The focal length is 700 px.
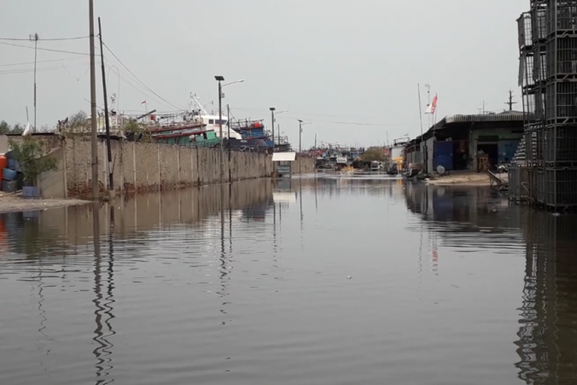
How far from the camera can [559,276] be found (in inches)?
448

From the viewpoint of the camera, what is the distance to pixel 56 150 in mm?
33125

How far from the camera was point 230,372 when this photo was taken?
6496 mm

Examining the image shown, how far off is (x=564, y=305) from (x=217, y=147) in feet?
217

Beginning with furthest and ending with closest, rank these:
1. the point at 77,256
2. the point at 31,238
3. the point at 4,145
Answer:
the point at 4,145, the point at 31,238, the point at 77,256

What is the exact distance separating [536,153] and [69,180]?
21.6 m

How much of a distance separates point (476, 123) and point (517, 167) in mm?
34661

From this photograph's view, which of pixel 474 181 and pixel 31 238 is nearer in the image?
pixel 31 238

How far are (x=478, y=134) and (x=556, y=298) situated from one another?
183 ft

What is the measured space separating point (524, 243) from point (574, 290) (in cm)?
568

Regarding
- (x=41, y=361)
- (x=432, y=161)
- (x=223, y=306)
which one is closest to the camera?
(x=41, y=361)

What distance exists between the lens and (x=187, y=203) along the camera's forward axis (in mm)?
32125

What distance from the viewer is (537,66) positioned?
83.8 feet

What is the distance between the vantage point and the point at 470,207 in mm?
27797

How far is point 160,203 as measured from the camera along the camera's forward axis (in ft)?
106

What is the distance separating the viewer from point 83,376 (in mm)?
6391

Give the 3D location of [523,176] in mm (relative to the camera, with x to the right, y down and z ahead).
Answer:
(9428, -645, 28156)

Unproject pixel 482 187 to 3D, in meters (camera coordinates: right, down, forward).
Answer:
(13.04, -0.34, 47.25)

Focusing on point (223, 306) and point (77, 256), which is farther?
point (77, 256)

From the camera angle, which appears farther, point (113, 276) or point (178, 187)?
point (178, 187)

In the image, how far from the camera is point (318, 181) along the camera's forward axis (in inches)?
2781

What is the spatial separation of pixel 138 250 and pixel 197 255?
1526mm

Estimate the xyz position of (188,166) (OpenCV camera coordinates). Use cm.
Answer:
(-761, -200, 5362)
